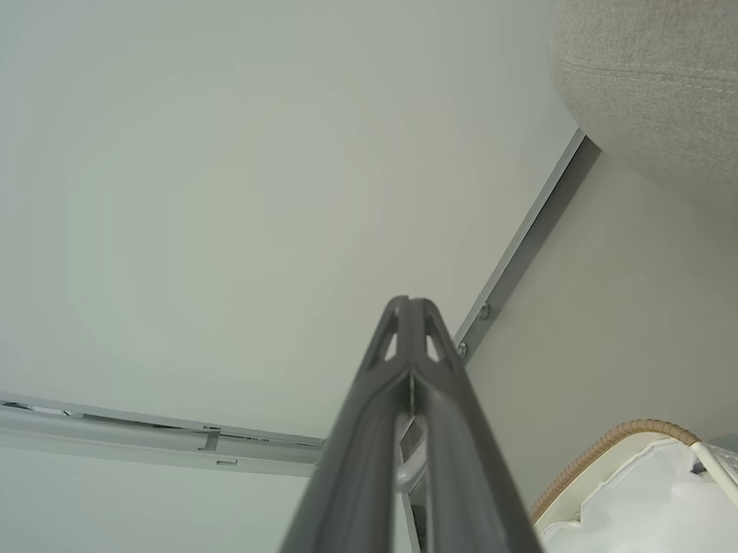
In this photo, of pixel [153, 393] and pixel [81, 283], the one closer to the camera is pixel [81, 283].
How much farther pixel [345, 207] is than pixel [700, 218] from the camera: 18.7 cm.
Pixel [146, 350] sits 76.0 cm from the camera.
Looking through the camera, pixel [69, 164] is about 58.2 cm away.
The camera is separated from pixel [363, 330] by 79.6 cm.
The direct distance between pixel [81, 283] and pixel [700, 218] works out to 90.9 cm.
